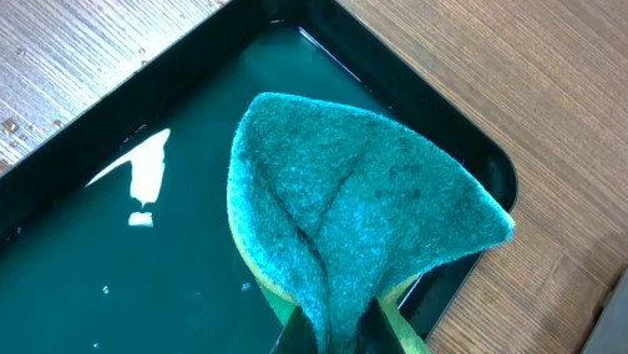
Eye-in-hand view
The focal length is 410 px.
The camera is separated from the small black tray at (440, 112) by 8.9 inches.
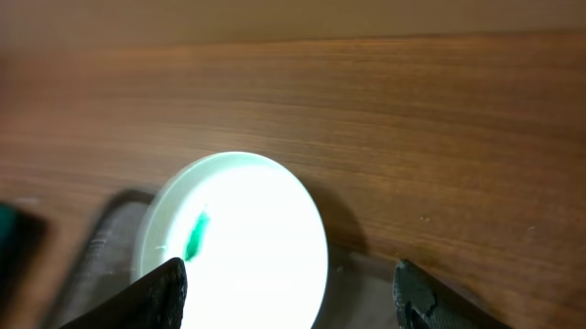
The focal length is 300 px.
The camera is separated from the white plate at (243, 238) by 10.8 inches.
